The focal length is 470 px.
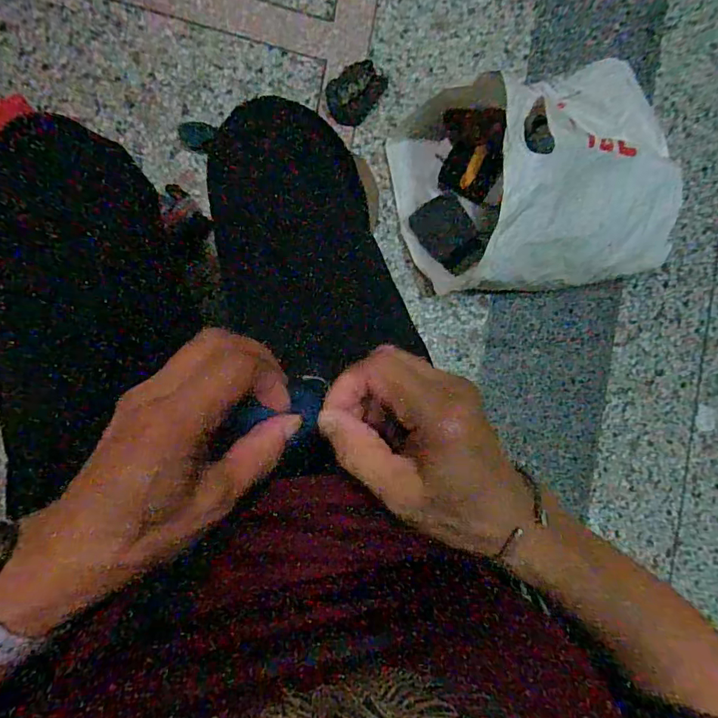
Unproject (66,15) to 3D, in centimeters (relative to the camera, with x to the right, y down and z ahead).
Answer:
(-44.6, -52.4, 71.9)

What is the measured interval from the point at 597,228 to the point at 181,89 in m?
0.677

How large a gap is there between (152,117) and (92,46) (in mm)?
134

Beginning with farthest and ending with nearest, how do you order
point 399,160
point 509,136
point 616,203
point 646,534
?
point 646,534, point 399,160, point 616,203, point 509,136

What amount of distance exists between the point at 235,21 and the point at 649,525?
1.148m

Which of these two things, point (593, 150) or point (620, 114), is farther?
point (620, 114)

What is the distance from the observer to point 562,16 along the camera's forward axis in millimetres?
858

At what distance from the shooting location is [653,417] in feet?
2.941

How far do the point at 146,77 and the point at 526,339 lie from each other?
0.765 meters

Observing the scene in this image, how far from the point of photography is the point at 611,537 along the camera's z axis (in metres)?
0.883

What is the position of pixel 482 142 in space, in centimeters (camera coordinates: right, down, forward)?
(19.0, -33.2, 72.3)

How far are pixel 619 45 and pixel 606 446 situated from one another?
74.3cm

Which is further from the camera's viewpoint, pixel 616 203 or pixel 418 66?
pixel 418 66

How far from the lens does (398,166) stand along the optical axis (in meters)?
0.811

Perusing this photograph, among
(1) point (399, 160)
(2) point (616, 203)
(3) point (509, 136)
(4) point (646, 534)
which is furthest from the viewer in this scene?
(4) point (646, 534)

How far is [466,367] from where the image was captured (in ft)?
2.731

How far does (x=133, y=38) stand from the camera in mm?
737

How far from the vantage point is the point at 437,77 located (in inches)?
32.27

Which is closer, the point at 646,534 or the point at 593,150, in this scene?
the point at 593,150

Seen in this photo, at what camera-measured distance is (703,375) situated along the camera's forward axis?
2.984 ft

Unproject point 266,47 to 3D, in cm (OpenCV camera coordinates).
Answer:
(-15.2, -51.3, 77.5)

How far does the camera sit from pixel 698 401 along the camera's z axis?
2.981 ft

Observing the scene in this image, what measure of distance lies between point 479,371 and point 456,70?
0.529 metres
